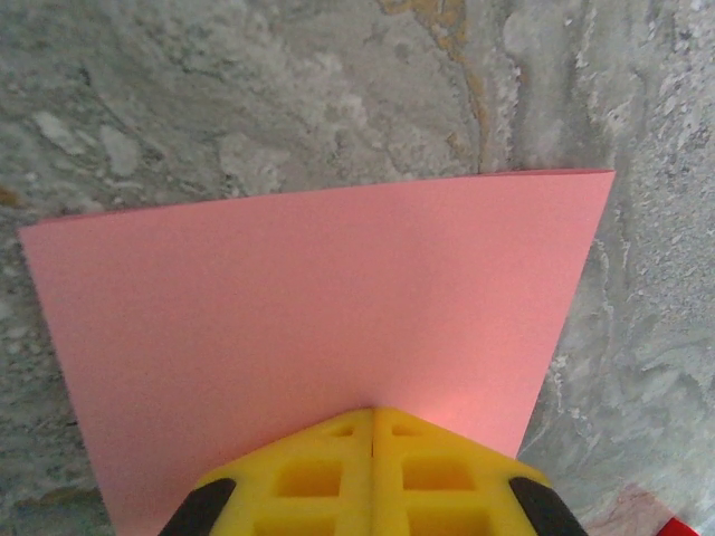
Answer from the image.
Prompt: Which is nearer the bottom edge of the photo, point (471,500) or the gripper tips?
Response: point (471,500)

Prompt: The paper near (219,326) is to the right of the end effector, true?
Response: no

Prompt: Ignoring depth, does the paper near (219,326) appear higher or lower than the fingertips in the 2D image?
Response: higher

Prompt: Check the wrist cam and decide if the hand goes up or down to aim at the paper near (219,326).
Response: up

